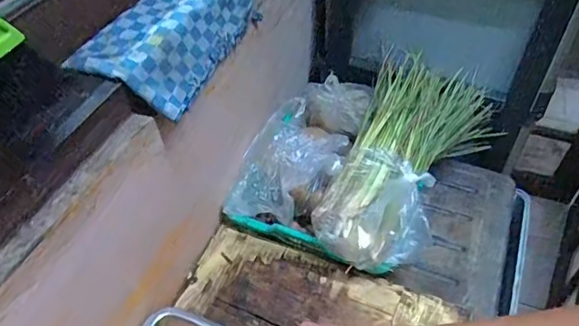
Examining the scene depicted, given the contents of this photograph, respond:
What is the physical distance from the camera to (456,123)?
987 mm

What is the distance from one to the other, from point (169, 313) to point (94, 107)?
333 millimetres

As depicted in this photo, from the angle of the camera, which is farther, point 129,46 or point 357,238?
point 357,238

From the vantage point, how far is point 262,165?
0.876 metres

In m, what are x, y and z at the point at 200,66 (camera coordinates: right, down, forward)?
(-0.122, -0.132, 0.671)

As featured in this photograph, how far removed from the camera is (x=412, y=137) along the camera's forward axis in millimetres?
935

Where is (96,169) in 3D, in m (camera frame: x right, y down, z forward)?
(-0.216, 0.007, 0.552)

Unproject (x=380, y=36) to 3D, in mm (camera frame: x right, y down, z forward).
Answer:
(196, -272, 1060)

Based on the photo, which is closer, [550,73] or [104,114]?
[104,114]

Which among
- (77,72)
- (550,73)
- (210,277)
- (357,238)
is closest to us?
(77,72)

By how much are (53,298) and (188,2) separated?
16.61 inches

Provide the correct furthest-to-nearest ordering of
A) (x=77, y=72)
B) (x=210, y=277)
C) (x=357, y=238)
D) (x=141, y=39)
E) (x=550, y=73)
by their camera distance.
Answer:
(x=550, y=73)
(x=210, y=277)
(x=357, y=238)
(x=141, y=39)
(x=77, y=72)

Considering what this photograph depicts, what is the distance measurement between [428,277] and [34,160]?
0.677m

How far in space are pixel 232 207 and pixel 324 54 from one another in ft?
1.410

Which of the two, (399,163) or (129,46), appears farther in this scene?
(399,163)

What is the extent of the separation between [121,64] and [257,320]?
0.433 m

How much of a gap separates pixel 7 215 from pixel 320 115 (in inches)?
23.48

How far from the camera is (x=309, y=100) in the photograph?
0.957m

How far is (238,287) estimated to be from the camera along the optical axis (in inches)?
31.52

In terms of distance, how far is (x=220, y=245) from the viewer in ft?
2.821

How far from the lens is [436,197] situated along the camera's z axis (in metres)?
1.033

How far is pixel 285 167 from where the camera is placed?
861 mm

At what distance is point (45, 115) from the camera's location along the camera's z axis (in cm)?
51.8
